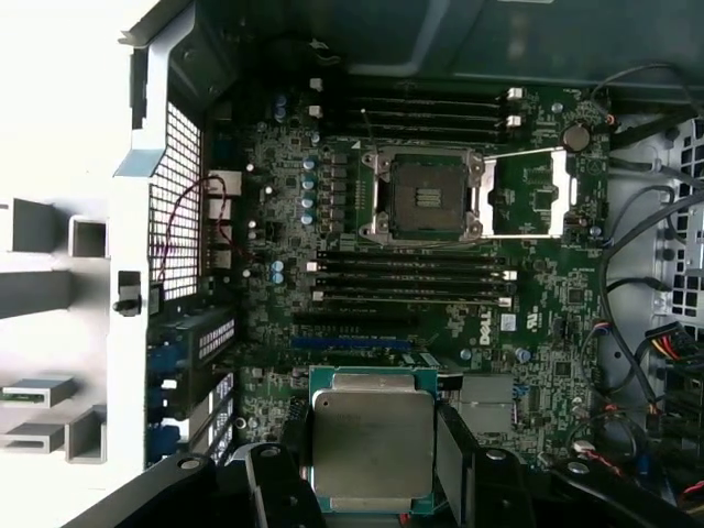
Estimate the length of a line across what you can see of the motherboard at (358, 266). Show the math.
Real span ≈ 30.1 cm
Edges: (209, 261), (597, 276)
Span in pixels = √((597 − 209)² + (276 − 261)²) = 388 px
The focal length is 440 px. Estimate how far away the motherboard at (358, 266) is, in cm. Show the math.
Depth = focal length × real span / span in pixels = 440 × 30.1 / 388 = 34.1 cm
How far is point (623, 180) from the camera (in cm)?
35.8
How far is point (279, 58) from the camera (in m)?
0.311
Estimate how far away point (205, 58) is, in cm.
23.7
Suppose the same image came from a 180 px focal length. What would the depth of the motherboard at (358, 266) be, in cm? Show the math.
Depth = focal length × real span / span in pixels = 180 × 30.1 / 388 = 14.0 cm
